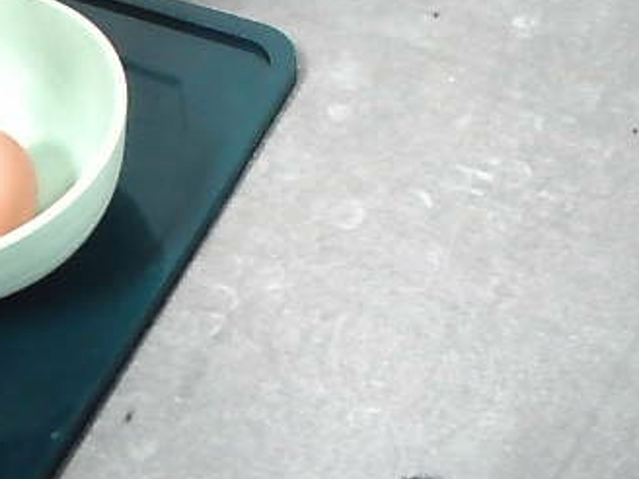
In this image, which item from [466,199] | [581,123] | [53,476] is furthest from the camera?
[581,123]

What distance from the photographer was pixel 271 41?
39.6cm

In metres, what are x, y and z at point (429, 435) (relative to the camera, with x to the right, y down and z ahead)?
(0.037, 0.066, 0.293)

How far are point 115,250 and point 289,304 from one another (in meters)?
0.070

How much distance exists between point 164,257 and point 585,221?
163 millimetres

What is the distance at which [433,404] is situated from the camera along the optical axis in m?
0.300

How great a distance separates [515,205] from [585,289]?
0.045 meters

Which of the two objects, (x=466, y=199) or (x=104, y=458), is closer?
(x=104, y=458)

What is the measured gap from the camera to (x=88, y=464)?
0.284 meters

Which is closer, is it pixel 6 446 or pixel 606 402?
pixel 6 446

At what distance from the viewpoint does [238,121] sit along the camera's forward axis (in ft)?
1.216

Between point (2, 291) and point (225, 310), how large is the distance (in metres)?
0.079

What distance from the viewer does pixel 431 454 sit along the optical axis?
288 mm

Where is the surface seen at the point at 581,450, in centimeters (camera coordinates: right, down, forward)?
(8.6, 7.0, 29.1)

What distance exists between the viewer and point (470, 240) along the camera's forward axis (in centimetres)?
34.2

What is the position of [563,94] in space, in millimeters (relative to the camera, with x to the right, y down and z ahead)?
(105, -62, 391)

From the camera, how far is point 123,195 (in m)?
0.349

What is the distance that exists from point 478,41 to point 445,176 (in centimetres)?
8.3

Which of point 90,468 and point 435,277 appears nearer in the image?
point 90,468

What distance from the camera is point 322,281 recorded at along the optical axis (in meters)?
0.330

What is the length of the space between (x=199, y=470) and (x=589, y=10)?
282 mm

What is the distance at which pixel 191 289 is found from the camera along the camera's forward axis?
0.327 meters

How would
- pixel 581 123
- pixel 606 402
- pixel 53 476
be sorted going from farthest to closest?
pixel 581 123 → pixel 606 402 → pixel 53 476
